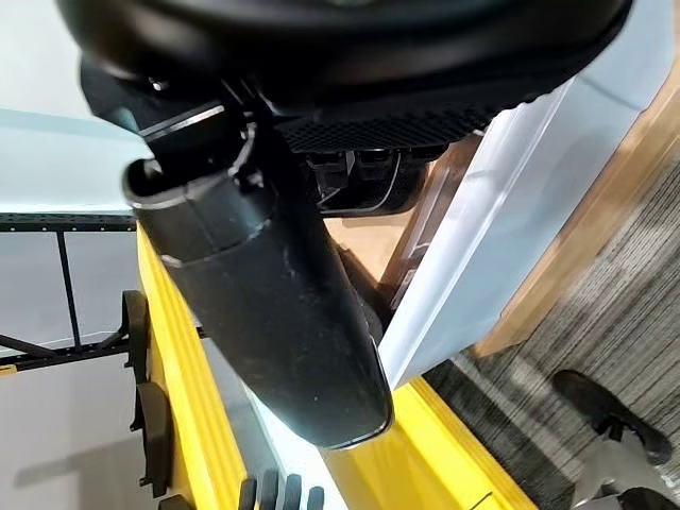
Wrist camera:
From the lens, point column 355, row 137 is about 74 millimetres away.
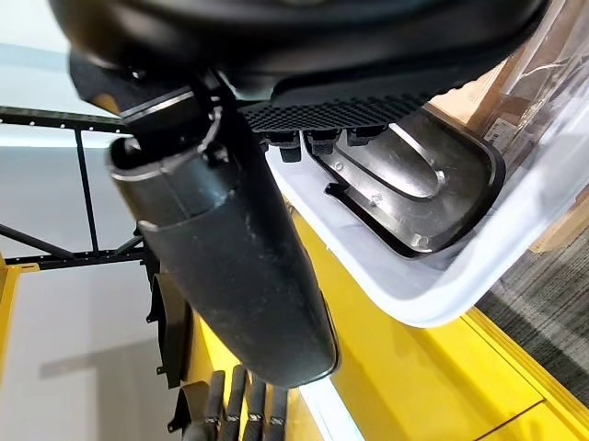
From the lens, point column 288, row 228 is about 76 millimetres away.
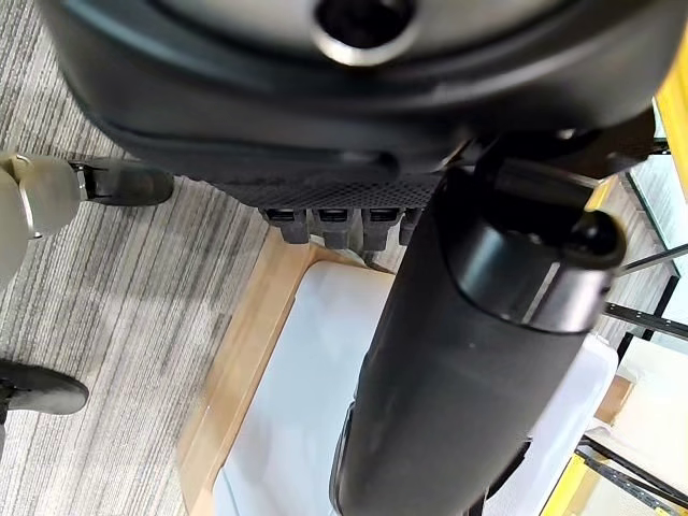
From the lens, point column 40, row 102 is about 424 millimetres away.
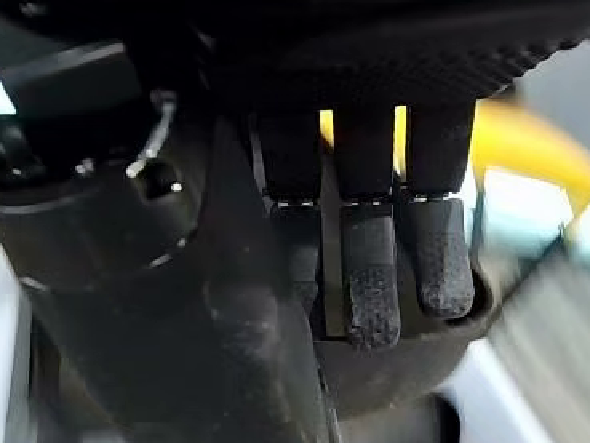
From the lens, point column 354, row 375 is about 123 millimetres away.
